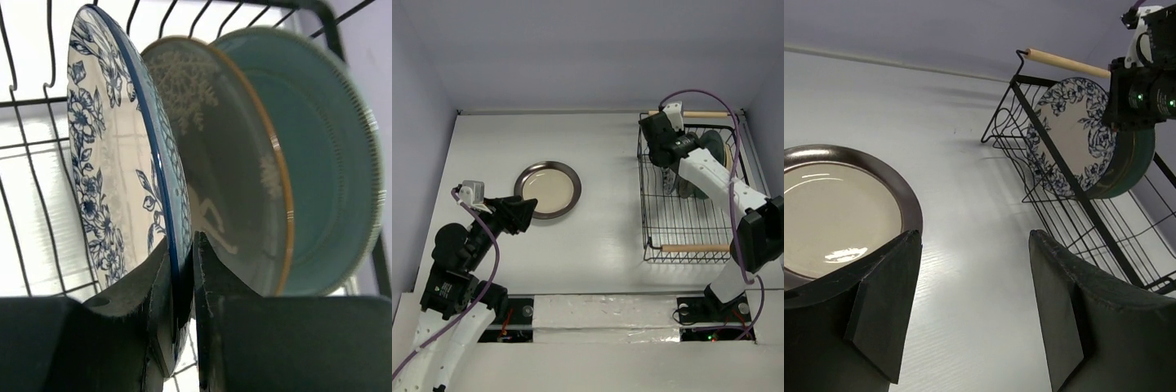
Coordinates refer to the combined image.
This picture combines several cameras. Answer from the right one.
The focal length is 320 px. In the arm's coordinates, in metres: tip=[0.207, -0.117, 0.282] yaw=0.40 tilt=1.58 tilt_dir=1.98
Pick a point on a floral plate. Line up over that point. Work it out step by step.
Floral plate: pixel (1070, 134)
Where the gripper would land: (867, 364)
Gap right in the picture: about 0.228 m
Gap up in the picture: about 0.346 m
Picture right, in the arm's axes = (cos(yaw), sin(yaw)) = (cos(0.40), sin(0.40)) = (0.921, 0.389)
Picture up, in the arm's axes = (-sin(yaw), cos(yaw)) = (-0.389, 0.921)
Move = gap right * picture right + gap up * picture up = 0.228 * (0.921, 0.389) + 0.346 * (-0.389, 0.921) = (0.075, 0.407) m
New position = tip + move = (0.207, -0.117) + (0.075, 0.407) = (0.282, 0.290) m
Length of the move = sqrt(0.075^2 + 0.407^2) = 0.414 m
Lined up before the move (within 0.02 m)? 0.414 >= 0.02, so no
